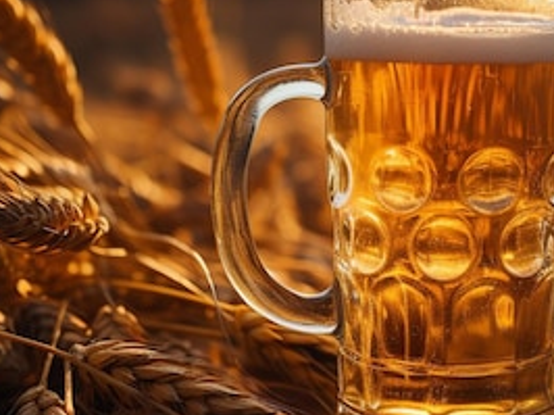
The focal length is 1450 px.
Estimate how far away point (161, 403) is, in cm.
44.3
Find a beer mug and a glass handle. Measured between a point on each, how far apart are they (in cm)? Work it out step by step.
Beer mug: at (430, 207), depth ≈ 45.3 cm
Glass handle: at (240, 209), depth ≈ 48.8 cm
Difference in the image plane ≈ 6.5 cm
Depth difference = 48.8 - 45.3 = 3.5 cm
Straight-line distance = √(difference in the image plane² + depth difference²) = √(6.5² + 3.5²) = 7.4 cm
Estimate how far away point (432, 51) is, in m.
0.442
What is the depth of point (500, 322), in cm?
46.7
